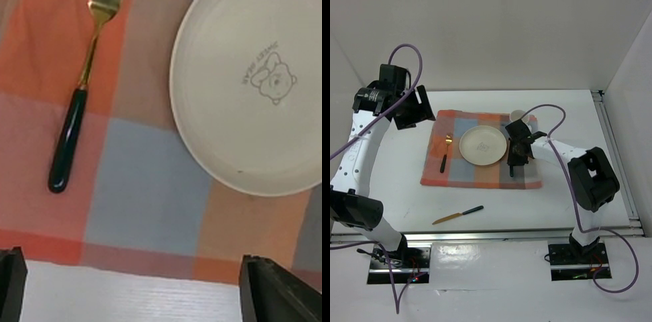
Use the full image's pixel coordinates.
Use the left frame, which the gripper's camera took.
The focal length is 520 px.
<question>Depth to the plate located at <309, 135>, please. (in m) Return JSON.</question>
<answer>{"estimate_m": 0.465}</answer>
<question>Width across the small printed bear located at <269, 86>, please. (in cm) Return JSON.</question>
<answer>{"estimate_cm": 3.2}</answer>
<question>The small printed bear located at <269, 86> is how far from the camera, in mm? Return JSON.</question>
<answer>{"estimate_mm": 442}</answer>
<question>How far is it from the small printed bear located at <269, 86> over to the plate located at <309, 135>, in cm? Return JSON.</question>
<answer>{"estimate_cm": 6.1}</answer>
